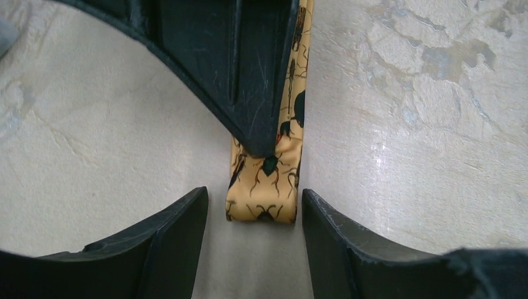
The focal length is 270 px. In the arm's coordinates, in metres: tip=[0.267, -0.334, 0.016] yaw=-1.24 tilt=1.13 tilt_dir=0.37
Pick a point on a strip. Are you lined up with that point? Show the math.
Strip: at (263, 190)
Where the gripper would land if lowered vertically: (254, 194)
Gap right in the picture ~ 0.006 m
Gap up in the picture ~ 0.000 m
Picture right, in the arm's axes = (cos(yaw), sin(yaw)) = (cos(-1.24), sin(-1.24)) = (0.325, -0.946)
Picture up, in the arm's axes = (-sin(yaw), cos(yaw)) = (0.946, 0.325)
Move = gap right * picture right + gap up * picture up = 0.006 * (0.325, -0.946) + 0.000 * (0.946, 0.325) = (0.002, -0.006) m
Target = tip + move = (0.267, -0.334) + (0.002, -0.006) = (0.269, -0.340) m
Distance to move = sqrt(0.002**2 + (-0.006)**2) = 0.006 m
Lined up (within 0.02 m)? 0.006 < 0.02, so yes
